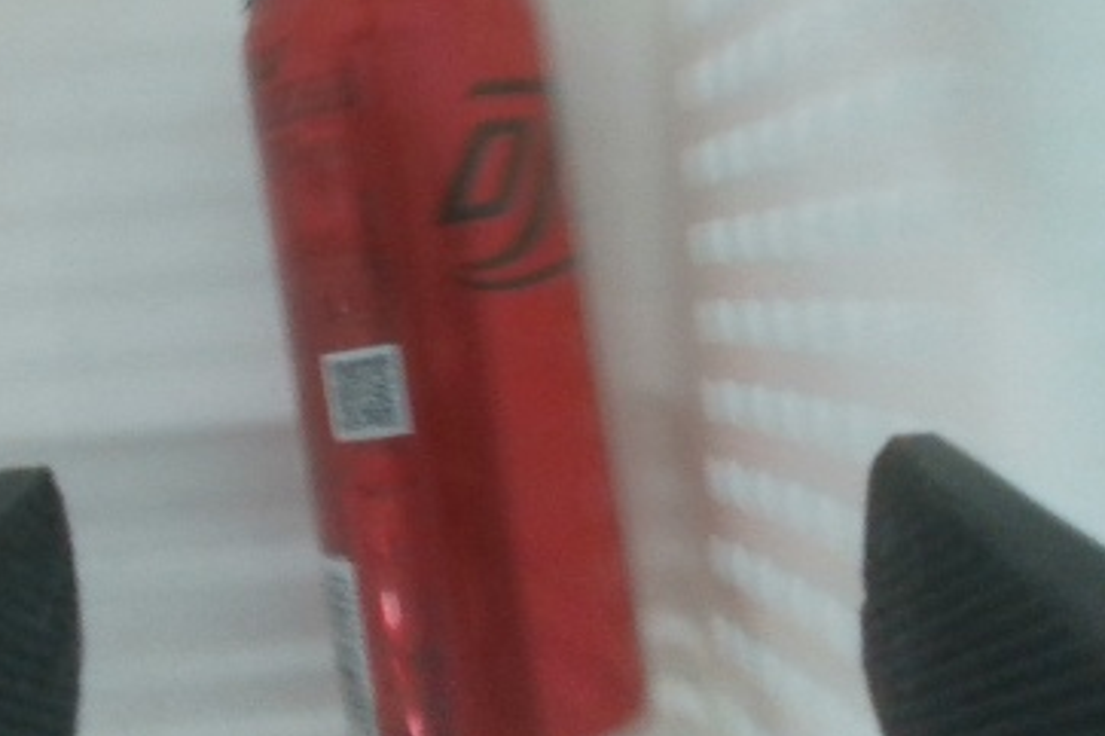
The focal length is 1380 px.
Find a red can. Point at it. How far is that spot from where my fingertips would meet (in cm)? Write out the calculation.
Where the fingertips would meet: at (485, 562), depth ≈ 11.9 cm
Red can: at (471, 529), depth ≈ 21.3 cm
Forward = object depth - fingertip depth = 21.3 - 11.9 = 9.4 cm
Right of the fingertips ≈ 0.1 cm
Down from the fingertips ≈ 1.9 cm
Total distance = √(forward² + right² + down²) = √(9.4² + 0.1² + 1.9²) = 9.6 cm
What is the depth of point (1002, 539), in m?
0.097
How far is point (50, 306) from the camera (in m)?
0.265
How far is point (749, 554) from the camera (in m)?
0.258
